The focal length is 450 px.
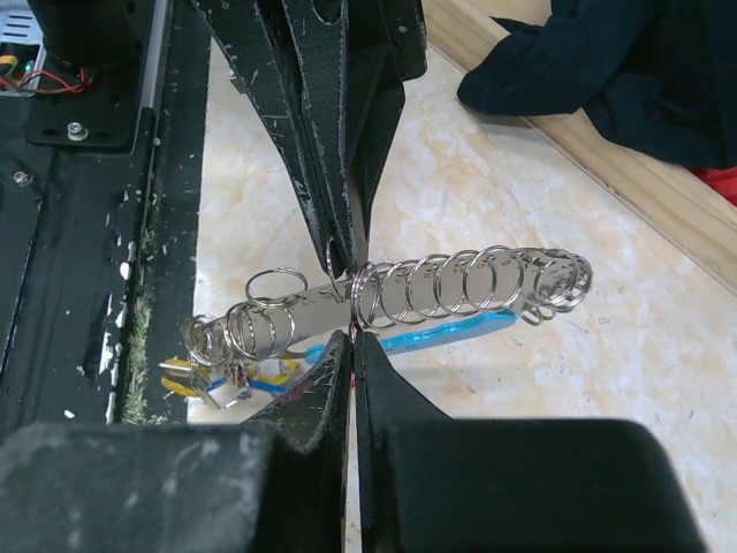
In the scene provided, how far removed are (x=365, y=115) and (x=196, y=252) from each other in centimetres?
21.4

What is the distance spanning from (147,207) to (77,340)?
11.4cm

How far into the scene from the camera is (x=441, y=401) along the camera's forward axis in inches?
12.03

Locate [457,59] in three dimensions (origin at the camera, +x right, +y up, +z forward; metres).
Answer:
(0.089, 0.219, 0.445)

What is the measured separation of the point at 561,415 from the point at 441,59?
35.2cm

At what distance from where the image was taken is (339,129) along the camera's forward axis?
0.13 metres

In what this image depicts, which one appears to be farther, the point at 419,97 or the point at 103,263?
the point at 419,97

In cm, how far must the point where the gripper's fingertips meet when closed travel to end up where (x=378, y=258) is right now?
19.8

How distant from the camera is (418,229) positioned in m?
0.36

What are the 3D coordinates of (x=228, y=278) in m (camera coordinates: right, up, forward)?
(-0.098, 0.001, 0.315)

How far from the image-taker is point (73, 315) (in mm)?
283

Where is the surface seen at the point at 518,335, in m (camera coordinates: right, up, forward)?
(0.113, -0.042, 0.338)

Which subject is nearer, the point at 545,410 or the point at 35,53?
the point at 545,410

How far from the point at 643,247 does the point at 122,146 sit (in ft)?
1.44

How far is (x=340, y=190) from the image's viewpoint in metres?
0.14

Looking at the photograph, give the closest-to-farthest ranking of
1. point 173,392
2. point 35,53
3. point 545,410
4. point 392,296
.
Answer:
point 392,296
point 173,392
point 545,410
point 35,53

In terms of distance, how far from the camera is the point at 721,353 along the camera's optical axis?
0.36 m

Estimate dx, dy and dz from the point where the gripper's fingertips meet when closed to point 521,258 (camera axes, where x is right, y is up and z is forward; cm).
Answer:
(5.5, 2.7, 0.3)

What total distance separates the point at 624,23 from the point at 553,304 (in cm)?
34.2

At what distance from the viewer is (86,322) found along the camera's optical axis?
283mm

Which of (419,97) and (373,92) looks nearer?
(373,92)

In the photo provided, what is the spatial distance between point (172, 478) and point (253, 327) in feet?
0.43

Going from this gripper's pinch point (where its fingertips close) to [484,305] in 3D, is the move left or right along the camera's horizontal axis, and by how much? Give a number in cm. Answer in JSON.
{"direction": "right", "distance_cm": 4.2}

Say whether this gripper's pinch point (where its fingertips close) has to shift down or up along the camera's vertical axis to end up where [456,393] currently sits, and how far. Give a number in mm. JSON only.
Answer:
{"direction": "down", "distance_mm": 58}

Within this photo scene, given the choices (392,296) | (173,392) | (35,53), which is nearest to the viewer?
(392,296)

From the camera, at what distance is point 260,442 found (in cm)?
3.3

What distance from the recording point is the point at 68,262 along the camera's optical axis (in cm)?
29.6
